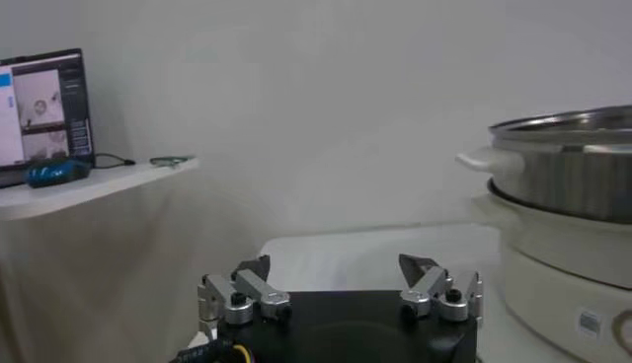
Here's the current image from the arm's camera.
what depth is the spot at 420,230 at
Options: 32.1 cm | 68.4 cm | 145.8 cm
=> 68.4 cm
what depth is the spot at 396,104 at
Options: 45.4 cm | 67.1 cm
=> 67.1 cm
what depth is the spot at 155,148 at
Options: 77.8 cm | 40.2 cm | 20.8 cm
=> 77.8 cm
what depth is the spot at 51,97 at
Options: 70.0 cm | 106.8 cm | 162.9 cm | 45.9 cm
=> 70.0 cm
what depth is the spot at 371,213 at
Options: 103.8 cm | 35.7 cm | 50.9 cm | 72.7 cm
=> 72.7 cm
